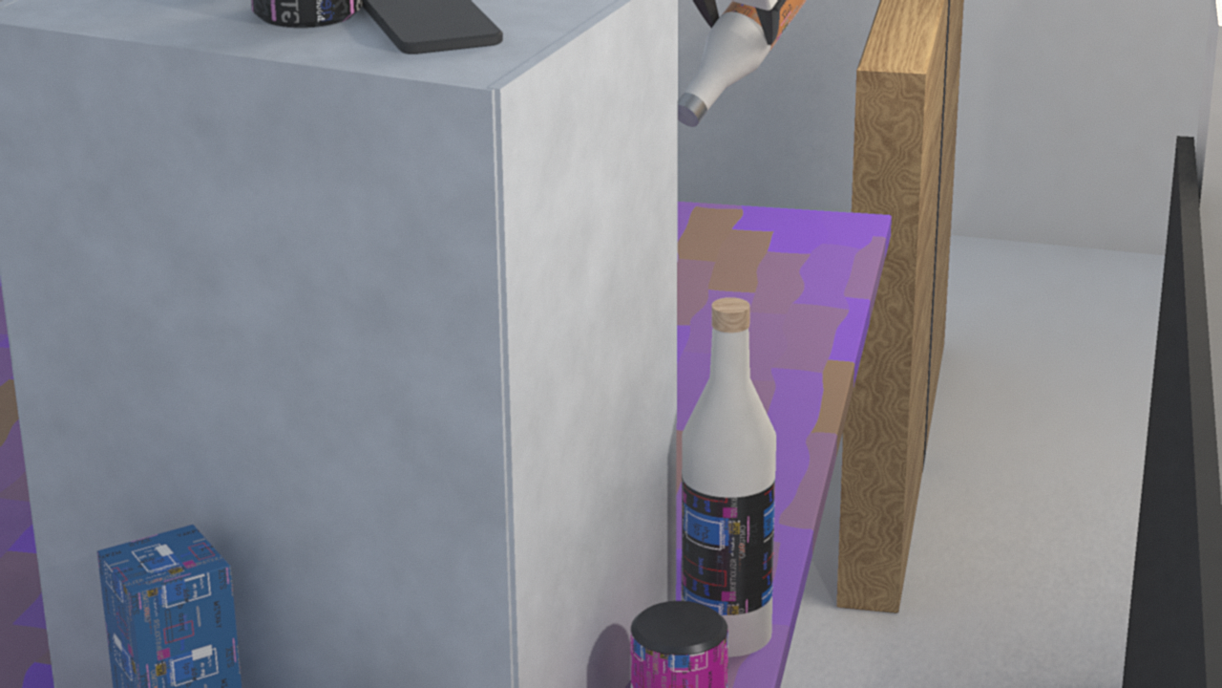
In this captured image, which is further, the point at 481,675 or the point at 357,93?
the point at 481,675

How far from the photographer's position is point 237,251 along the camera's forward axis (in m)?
1.61

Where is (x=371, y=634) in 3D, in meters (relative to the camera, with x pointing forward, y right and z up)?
(1.699, -0.176, -0.214)

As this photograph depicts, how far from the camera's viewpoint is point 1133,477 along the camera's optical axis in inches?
139.87

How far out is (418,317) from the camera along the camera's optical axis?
1567mm

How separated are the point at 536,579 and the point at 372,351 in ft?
0.69

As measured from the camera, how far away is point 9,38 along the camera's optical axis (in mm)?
1616

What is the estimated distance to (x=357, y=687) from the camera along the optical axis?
172.5cm

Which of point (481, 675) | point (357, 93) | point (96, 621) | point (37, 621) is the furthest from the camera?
point (37, 621)

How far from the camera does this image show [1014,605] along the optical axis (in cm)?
321.8

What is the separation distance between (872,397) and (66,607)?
4.841ft

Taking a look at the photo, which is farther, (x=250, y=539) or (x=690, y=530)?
(x=690, y=530)

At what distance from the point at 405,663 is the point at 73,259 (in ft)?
1.25

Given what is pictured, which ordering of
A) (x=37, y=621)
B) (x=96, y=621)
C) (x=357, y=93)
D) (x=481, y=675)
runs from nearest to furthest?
1. (x=357, y=93)
2. (x=481, y=675)
3. (x=96, y=621)
4. (x=37, y=621)

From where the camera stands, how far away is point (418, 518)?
1.64 m

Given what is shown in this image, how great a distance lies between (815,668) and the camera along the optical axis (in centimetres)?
307.8

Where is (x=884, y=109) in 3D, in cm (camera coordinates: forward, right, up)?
(289.6, 34.3, 29.4)

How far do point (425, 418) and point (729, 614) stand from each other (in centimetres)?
40.9

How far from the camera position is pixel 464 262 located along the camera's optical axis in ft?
5.03

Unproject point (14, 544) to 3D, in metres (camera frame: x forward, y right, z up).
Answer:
(2.092, -0.539, -0.181)

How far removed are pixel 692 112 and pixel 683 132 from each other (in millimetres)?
2270

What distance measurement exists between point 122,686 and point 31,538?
1.434ft

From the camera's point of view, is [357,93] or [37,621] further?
[37,621]
